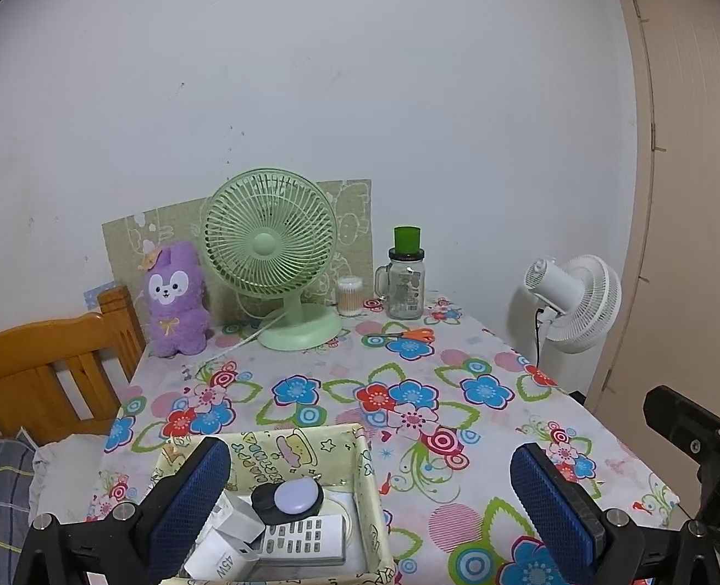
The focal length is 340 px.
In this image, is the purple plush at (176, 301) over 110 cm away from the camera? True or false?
False.
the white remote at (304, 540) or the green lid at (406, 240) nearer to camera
Closer: the white remote
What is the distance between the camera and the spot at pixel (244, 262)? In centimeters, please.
Somewhere near 49.9 cm.
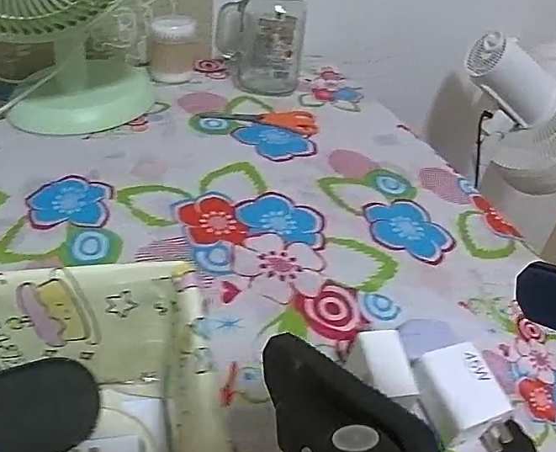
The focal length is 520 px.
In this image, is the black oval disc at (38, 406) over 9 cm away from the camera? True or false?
True.
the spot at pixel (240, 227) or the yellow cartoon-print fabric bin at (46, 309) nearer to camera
Closer: the yellow cartoon-print fabric bin at (46, 309)
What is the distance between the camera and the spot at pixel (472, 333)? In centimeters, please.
Somewhere near 35.4 cm.
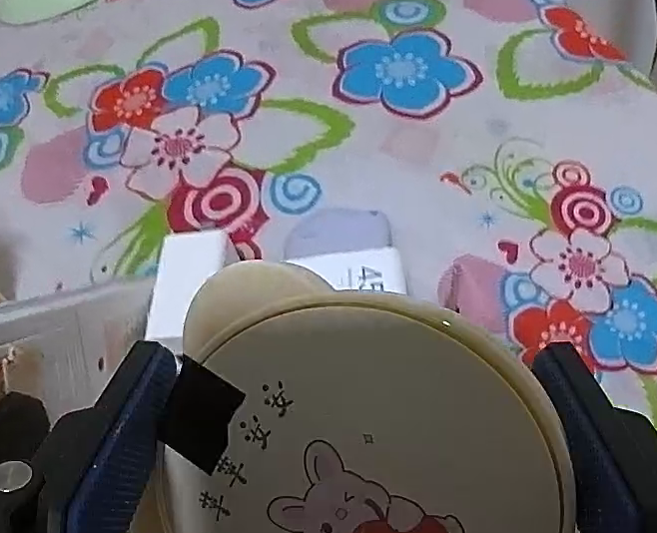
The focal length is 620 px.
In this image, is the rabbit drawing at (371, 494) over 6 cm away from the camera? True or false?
True.
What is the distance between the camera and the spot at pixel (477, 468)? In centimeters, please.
Somewhere near 8.8 cm.
